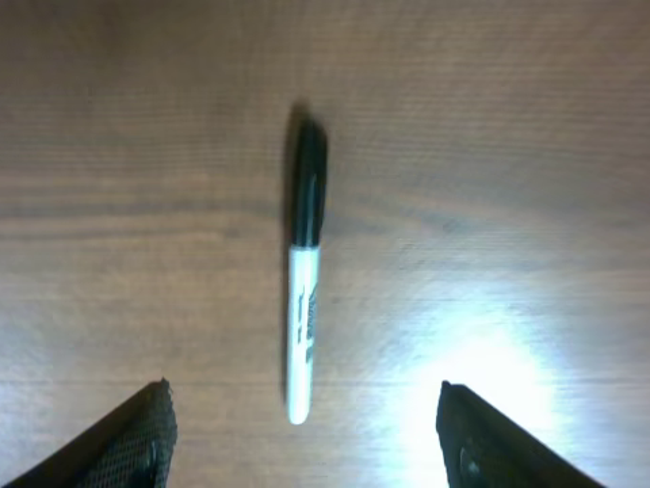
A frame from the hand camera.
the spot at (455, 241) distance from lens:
0.193 metres
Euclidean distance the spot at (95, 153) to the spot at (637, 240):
0.235 metres
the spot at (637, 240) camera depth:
0.195 metres
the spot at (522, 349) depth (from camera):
0.207 metres
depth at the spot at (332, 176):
0.184 metres
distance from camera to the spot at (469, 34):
0.171 metres
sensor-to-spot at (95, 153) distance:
0.179 metres
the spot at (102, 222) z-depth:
0.186 metres
